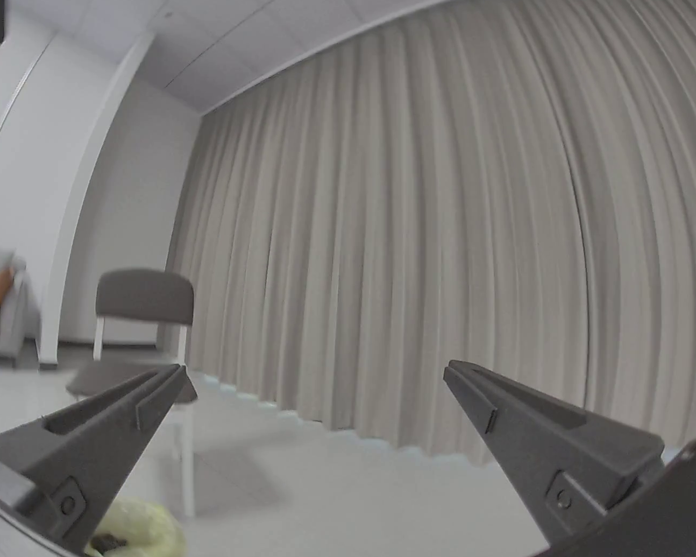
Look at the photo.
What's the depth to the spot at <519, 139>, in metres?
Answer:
about 1.00 metres
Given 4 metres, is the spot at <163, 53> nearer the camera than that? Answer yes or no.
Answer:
yes
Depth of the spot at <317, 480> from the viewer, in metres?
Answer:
about 0.70 metres
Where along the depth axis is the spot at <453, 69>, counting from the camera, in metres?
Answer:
about 1.05 metres
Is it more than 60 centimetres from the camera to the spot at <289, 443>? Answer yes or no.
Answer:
yes
